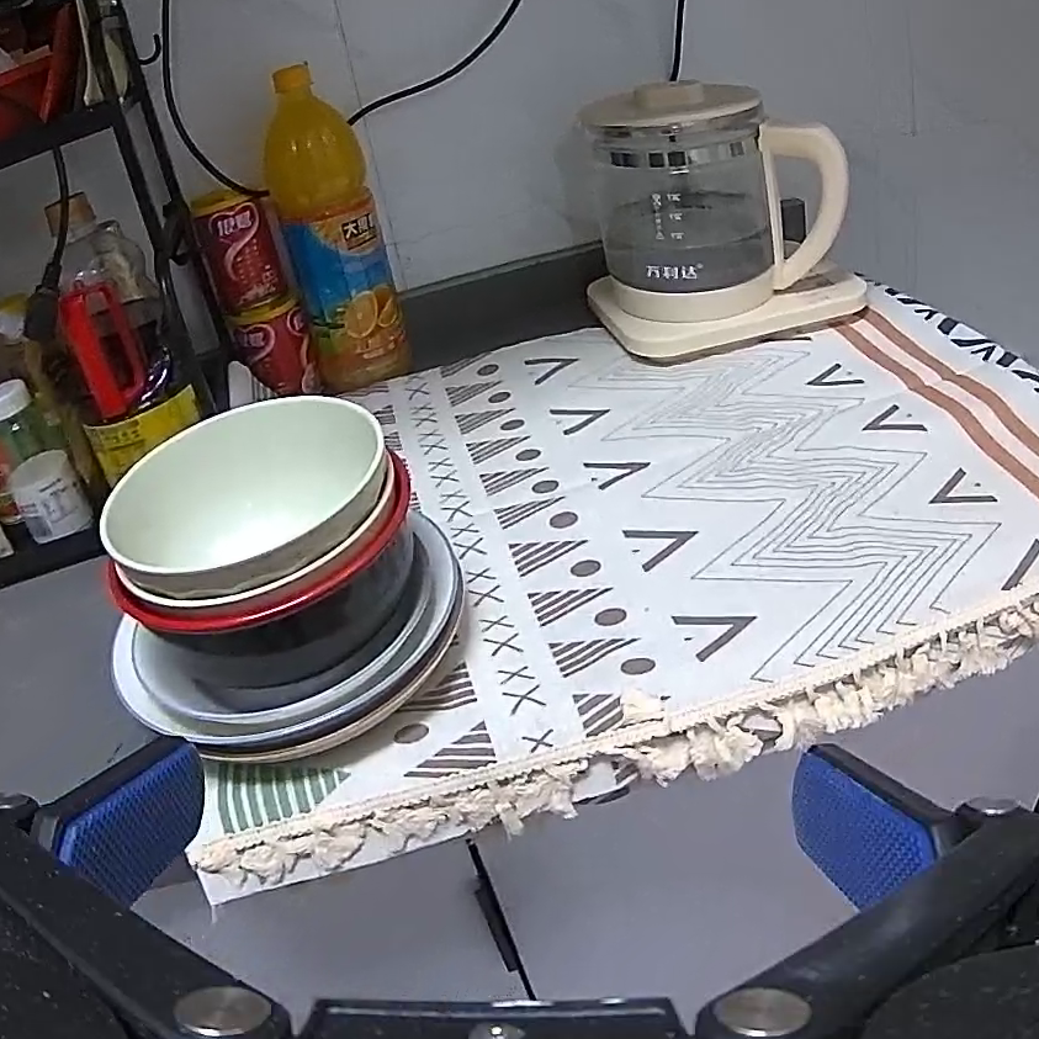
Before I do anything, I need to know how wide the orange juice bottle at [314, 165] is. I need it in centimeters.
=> Approx. 7.6cm
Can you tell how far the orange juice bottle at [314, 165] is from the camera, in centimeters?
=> Approx. 66.0cm
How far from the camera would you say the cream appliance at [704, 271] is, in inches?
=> Approx. 26.7in
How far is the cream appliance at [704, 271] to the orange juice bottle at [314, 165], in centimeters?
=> Approx. 31.1cm
